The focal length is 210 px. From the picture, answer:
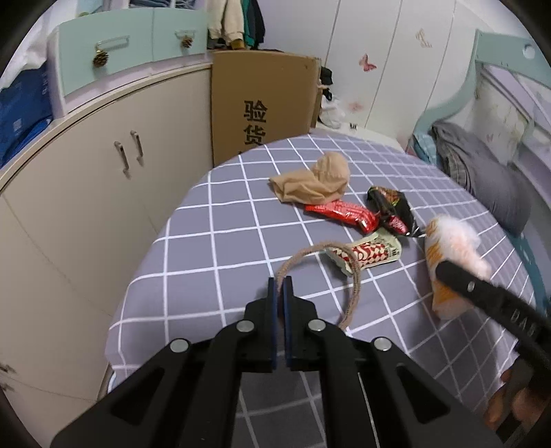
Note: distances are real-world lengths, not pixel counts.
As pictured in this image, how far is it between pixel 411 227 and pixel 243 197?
0.165 metres

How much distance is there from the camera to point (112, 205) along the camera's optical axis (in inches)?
18.96

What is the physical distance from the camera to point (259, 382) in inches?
3.85

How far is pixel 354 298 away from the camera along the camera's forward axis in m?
0.135

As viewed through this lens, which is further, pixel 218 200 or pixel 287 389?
pixel 218 200

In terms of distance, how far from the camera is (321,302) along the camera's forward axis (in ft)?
0.450

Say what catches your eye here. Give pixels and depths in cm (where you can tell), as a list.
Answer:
- flat red-and-white checked wrapper (370, 253): 15.5 cm
- soft tan stocking (313, 182): 18.7 cm
- glossy red wrapper (340, 212): 18.2 cm
- crumpled black foil wrapper (390, 206): 19.0 cm
- cream cabinet (85, 193)

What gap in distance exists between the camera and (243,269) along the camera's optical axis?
0.148 meters

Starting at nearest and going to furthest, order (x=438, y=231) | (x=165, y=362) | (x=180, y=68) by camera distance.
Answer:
(x=165, y=362), (x=438, y=231), (x=180, y=68)

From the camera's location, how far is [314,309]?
0.307 ft

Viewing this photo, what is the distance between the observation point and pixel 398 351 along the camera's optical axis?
0.059 metres

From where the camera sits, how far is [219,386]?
0.158 ft

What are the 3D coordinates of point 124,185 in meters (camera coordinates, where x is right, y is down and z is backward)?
(-0.464, -0.137, -0.509)

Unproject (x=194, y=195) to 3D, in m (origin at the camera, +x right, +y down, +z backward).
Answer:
(-0.081, -0.034, -0.193)

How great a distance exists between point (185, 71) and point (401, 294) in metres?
0.889

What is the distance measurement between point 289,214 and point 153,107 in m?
0.643

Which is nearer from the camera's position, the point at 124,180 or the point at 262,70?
the point at 124,180

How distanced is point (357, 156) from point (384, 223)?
0.157 m
